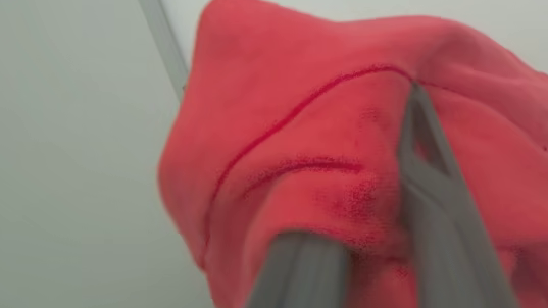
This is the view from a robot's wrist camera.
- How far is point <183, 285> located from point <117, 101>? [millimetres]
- I get 278 millimetres.
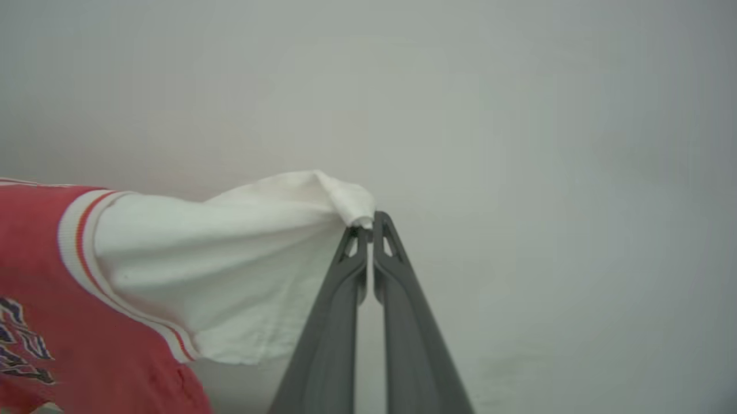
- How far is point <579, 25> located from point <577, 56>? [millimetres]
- I get 31 millimetres.
